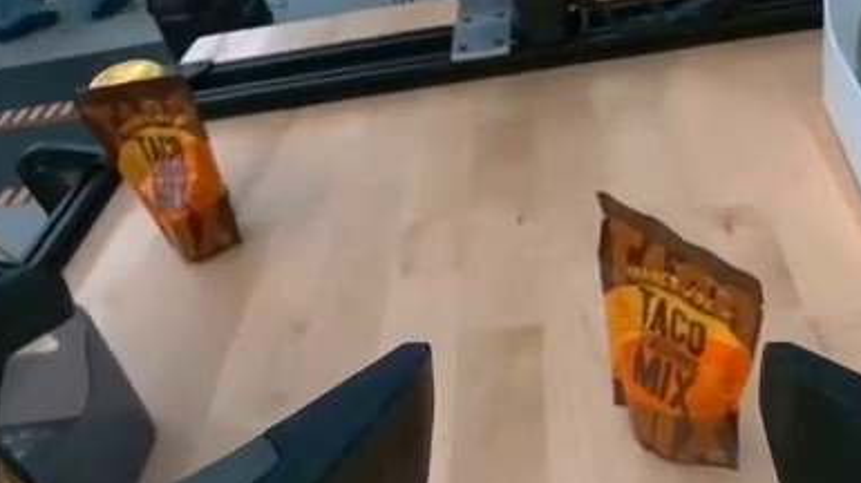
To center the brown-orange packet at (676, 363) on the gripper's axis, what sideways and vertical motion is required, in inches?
2.0 in right, then 3.4 in down
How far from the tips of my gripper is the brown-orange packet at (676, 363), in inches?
7.7 in
